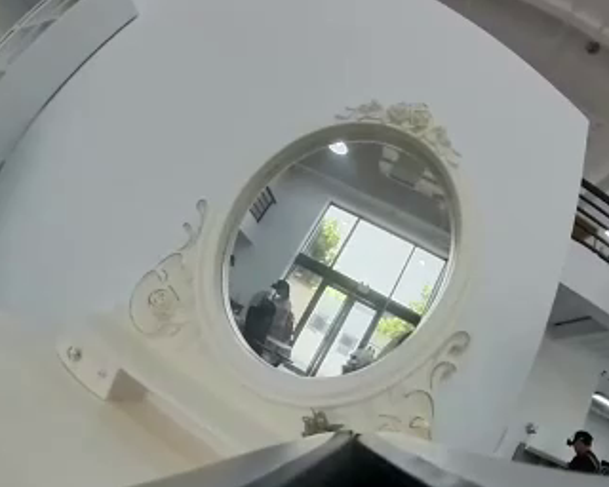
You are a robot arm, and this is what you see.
How do the surface at column 353, row 236 and the surface at column 589, row 322 compare, which is closer to the camera?

the surface at column 353, row 236

Does the gap between the lens and the surface at column 248, row 312 exceed 970 mm?

no

What is the depth value of the surface at column 528, row 322?

465 mm

